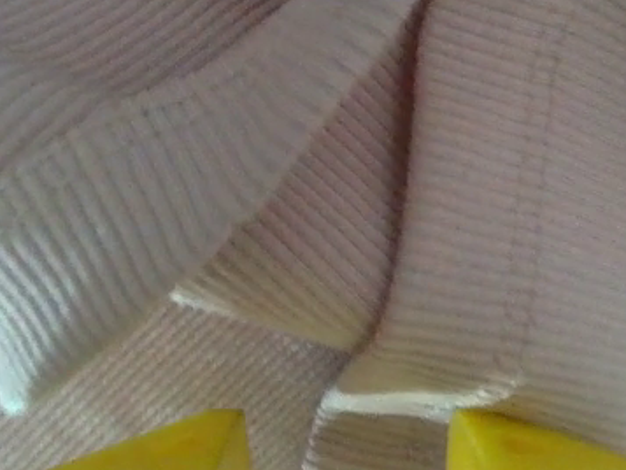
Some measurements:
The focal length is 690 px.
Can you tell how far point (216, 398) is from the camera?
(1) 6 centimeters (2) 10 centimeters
(2)
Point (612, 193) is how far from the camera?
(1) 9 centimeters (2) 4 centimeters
(1)
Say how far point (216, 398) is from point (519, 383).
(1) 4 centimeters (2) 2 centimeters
(1)
